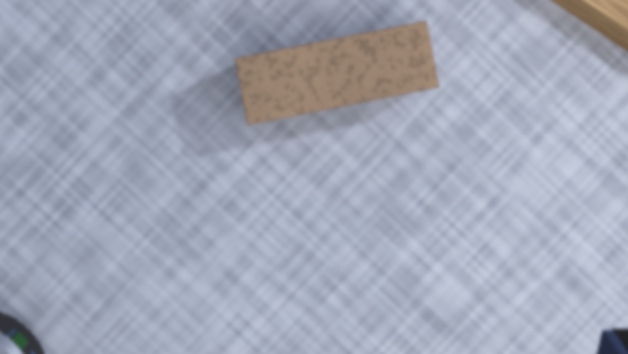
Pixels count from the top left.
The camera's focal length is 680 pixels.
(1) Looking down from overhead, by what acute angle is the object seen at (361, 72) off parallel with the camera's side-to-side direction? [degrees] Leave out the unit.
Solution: 11
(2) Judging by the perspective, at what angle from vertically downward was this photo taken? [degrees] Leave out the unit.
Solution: 8
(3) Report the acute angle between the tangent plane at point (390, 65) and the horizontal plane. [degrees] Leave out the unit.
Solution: 0
